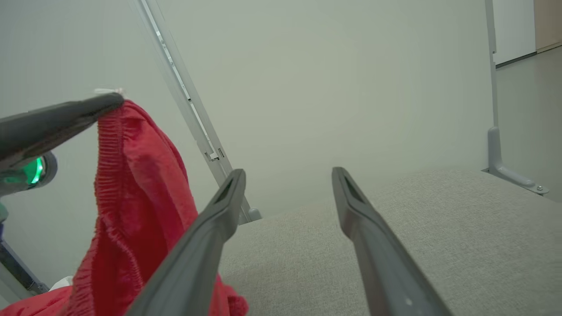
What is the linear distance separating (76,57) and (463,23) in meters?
1.256

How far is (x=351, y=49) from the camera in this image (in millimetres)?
683

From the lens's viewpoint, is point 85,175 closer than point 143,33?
No

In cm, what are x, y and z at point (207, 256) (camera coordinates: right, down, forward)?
(-2.4, 3.2, 7.0)

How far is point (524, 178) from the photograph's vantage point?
73.1 centimetres

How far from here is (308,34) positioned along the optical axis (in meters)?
0.668

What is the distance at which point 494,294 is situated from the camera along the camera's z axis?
0.205m

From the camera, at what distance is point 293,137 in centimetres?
76.4

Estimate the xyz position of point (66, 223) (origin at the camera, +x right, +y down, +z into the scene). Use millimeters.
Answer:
(-871, 268, 834)

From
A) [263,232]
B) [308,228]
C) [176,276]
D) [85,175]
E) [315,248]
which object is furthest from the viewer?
[85,175]

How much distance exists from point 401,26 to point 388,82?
0.173 metres

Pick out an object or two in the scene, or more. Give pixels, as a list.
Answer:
- hanging garment (131, 184)

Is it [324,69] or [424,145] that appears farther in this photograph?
[424,145]

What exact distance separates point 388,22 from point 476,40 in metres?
0.310

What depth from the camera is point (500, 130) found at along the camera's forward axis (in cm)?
87.5

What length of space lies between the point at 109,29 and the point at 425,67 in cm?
102.0

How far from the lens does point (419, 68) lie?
2.314ft

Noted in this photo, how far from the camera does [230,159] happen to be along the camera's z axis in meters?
0.788
